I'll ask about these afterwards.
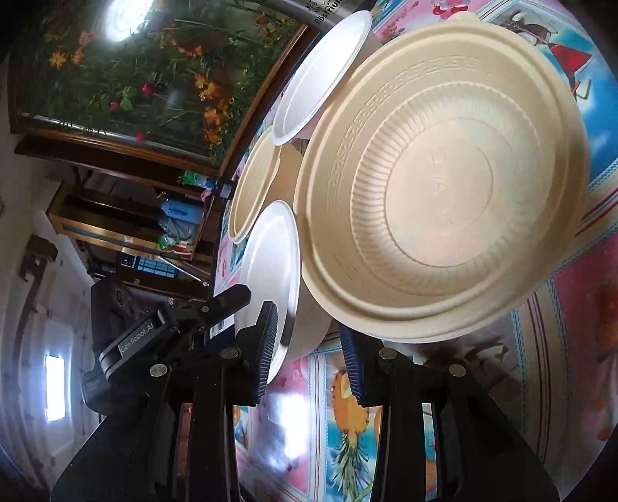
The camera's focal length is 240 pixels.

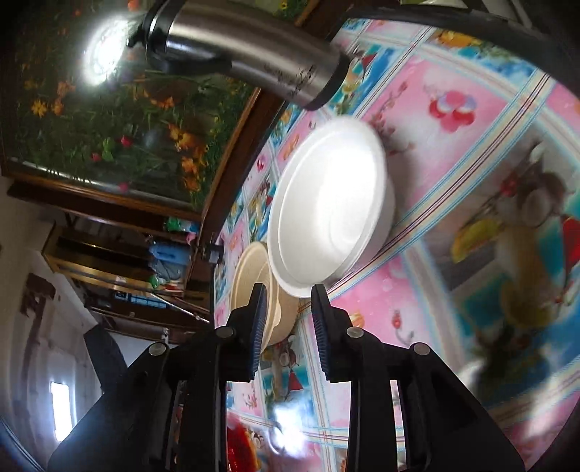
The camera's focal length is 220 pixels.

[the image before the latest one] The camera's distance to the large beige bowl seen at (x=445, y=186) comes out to 10 cm.
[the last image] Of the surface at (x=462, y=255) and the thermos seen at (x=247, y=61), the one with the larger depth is the thermos seen at (x=247, y=61).
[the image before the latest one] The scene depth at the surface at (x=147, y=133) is 116 cm.
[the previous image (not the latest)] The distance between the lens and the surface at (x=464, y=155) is 9 cm.
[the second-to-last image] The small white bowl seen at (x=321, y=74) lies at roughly 20 cm from the camera.
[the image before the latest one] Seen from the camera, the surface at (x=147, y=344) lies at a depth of 12 cm.
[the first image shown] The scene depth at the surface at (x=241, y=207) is 32 cm.
